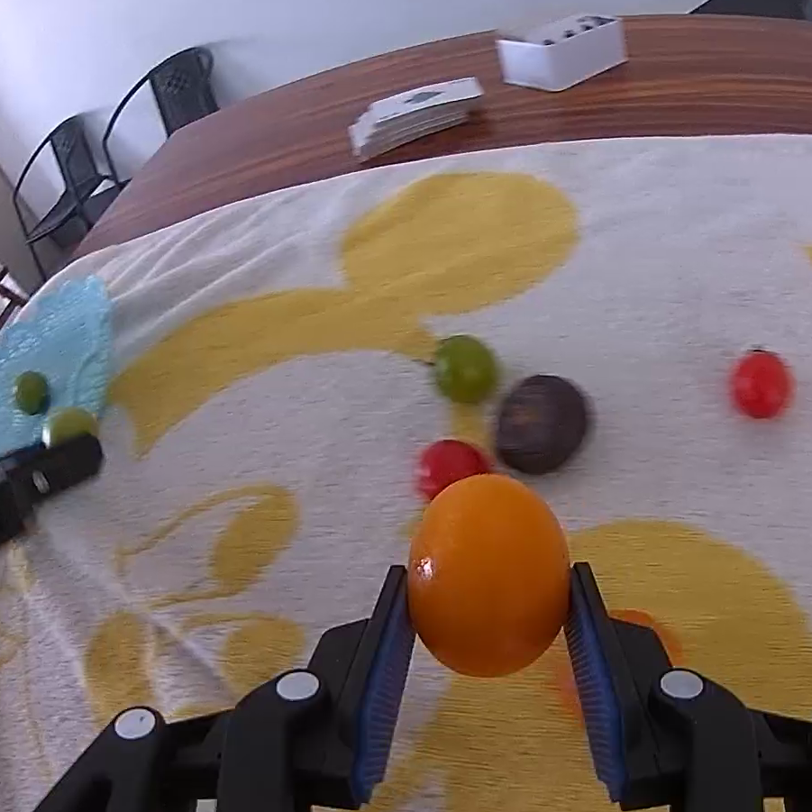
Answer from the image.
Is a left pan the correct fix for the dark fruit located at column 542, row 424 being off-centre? no
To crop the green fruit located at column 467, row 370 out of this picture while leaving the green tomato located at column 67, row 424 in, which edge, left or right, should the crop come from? right
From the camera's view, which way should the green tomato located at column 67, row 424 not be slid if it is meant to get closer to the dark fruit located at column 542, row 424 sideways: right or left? left
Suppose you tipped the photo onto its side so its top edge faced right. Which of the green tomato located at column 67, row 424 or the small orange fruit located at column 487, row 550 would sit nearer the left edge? the small orange fruit
